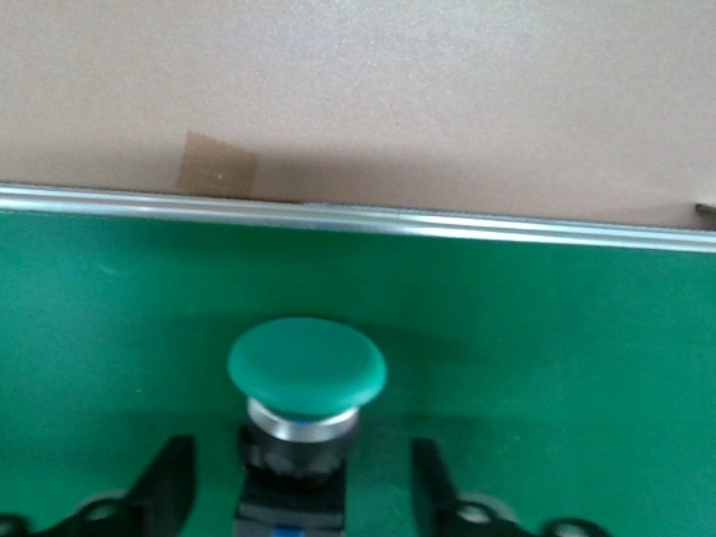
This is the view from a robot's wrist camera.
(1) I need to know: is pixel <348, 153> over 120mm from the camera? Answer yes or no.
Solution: Yes.
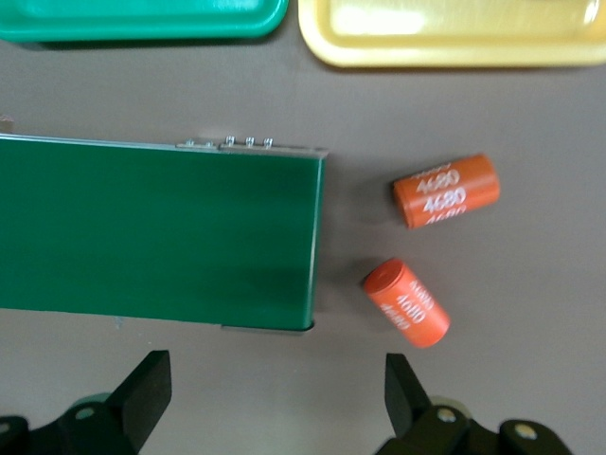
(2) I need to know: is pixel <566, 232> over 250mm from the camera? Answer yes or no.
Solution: Yes.
